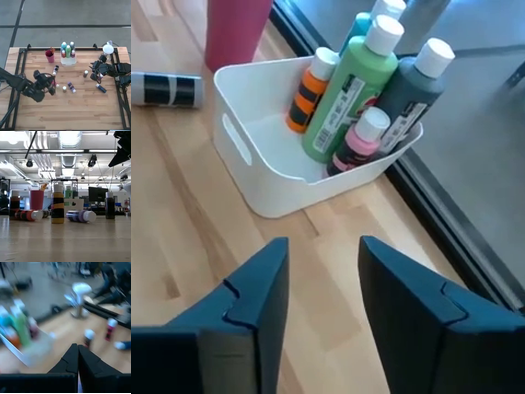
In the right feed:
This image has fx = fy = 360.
* **jaw tips to the tray at pixel column 279, row 186 forward along the approach axis:** 0.187 metres
* **the tray at pixel column 279, row 186 lateral side vs the fingertips:** Left
